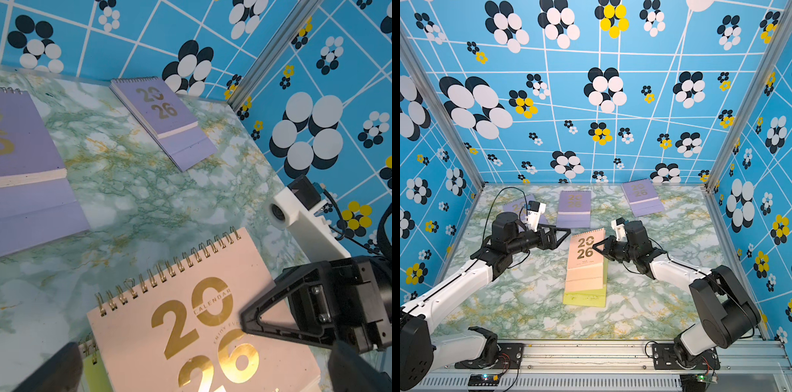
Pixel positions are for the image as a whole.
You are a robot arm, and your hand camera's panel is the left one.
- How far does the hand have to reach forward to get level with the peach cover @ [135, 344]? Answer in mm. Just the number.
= 65
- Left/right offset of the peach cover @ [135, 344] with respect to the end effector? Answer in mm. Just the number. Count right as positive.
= -49
